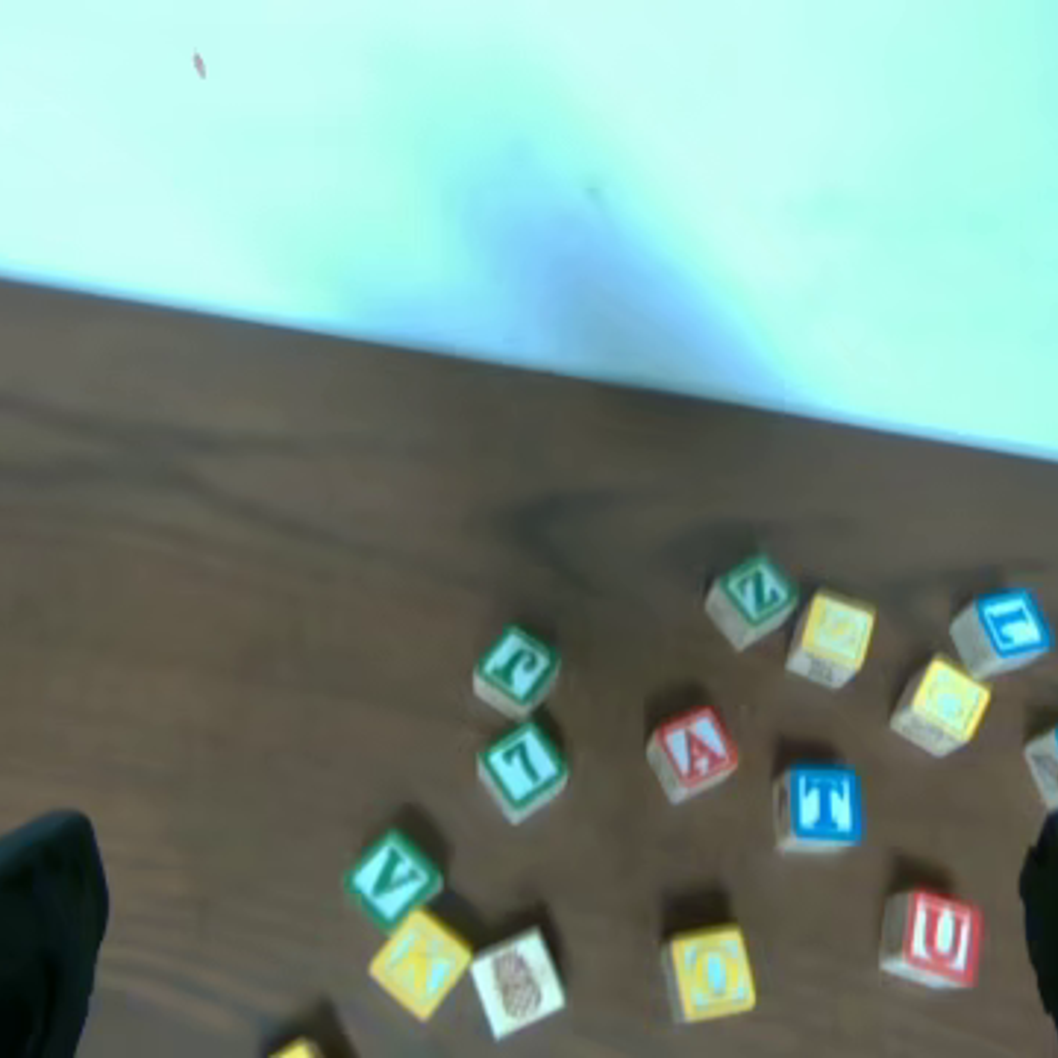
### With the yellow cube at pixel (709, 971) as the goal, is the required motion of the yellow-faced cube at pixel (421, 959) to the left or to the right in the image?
right

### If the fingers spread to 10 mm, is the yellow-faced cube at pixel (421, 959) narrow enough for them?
no

